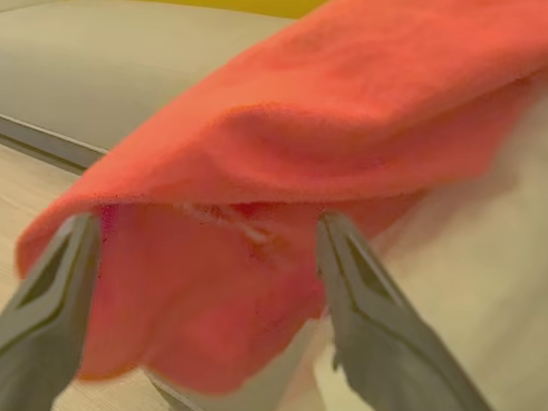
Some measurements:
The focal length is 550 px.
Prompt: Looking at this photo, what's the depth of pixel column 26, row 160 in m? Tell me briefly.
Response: Around 1.480 m.

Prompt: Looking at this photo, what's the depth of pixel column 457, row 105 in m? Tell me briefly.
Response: Around 0.132 m.

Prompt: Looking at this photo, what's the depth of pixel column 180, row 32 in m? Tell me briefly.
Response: Around 1.245 m.

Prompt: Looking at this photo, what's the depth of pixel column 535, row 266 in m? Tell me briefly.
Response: Around 0.152 m.

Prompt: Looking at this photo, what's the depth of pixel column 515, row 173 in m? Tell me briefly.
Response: Around 0.153 m.

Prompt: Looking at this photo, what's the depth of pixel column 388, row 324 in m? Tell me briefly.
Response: Around 0.083 m.

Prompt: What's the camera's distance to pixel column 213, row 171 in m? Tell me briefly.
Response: I'd say 0.121 m.

